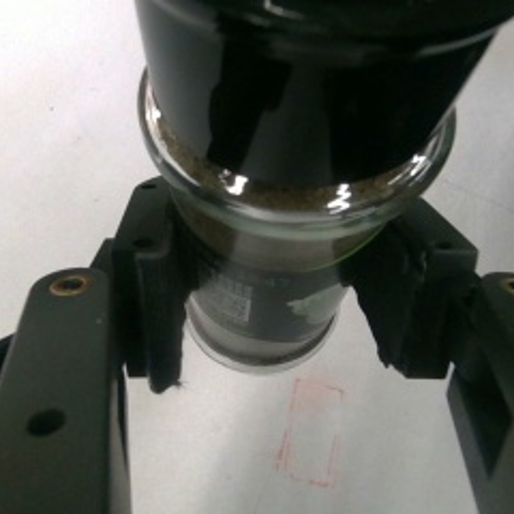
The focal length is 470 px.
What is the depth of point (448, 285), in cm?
8.4
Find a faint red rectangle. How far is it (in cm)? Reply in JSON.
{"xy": [311, 444], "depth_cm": 20.9}
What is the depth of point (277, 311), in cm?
10.2
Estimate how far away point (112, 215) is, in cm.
25.5
